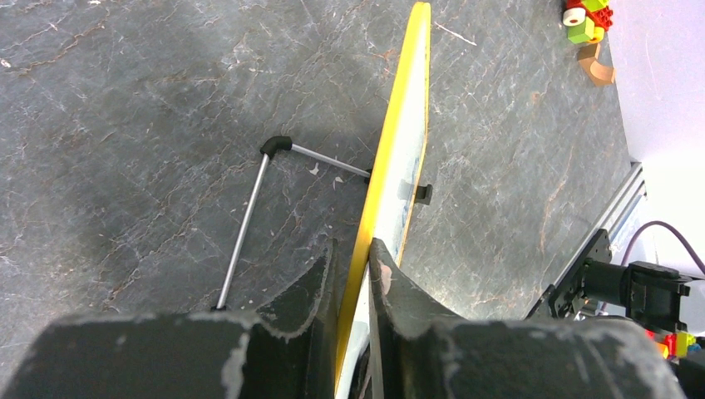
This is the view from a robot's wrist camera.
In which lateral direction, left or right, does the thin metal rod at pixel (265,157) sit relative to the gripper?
left
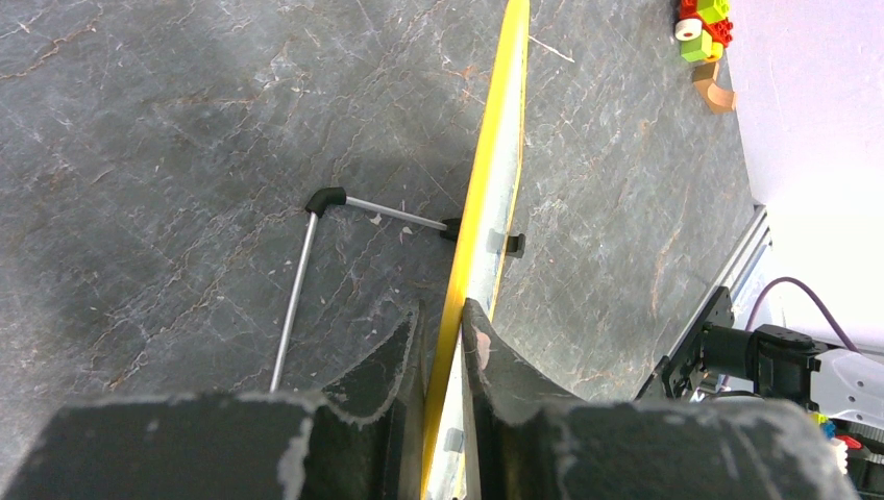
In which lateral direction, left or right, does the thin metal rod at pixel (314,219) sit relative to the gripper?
left
